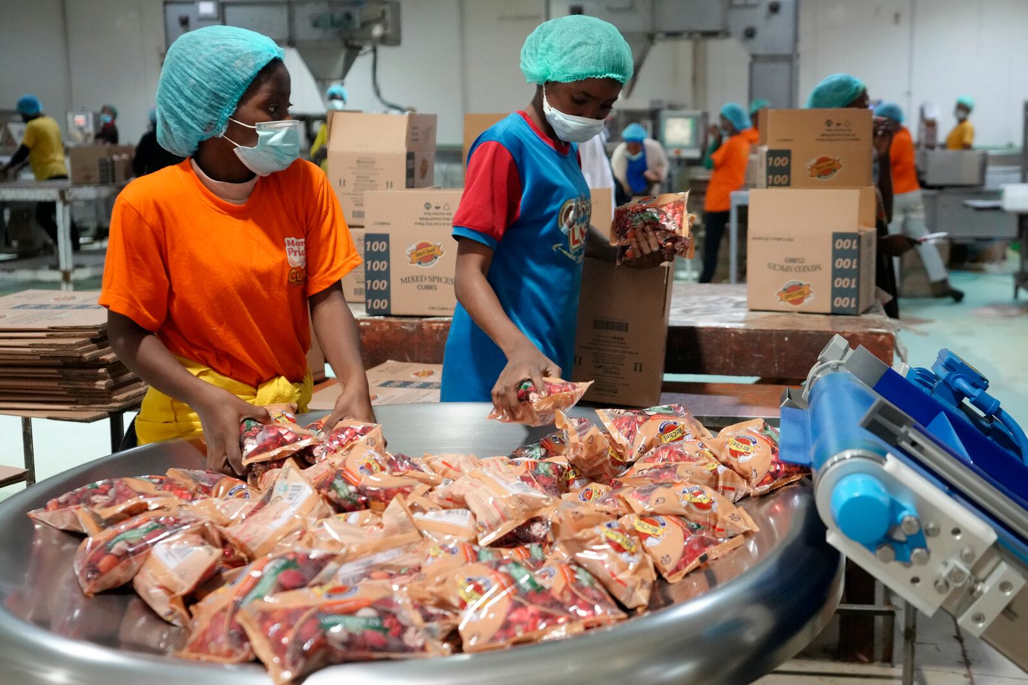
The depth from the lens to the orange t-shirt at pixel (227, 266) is 2.62 metres.
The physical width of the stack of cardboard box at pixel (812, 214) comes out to 0.37 metres.
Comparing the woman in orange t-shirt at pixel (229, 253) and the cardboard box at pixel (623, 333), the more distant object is the cardboard box.
